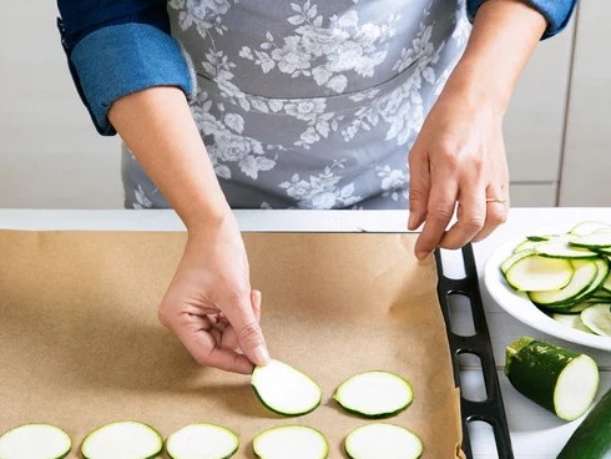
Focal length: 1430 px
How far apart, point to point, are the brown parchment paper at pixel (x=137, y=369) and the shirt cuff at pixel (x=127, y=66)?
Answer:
~25.1 centimeters
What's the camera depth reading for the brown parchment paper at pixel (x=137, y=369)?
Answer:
~114.8 centimeters
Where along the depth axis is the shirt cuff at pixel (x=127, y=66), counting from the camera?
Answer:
~118.5 centimeters
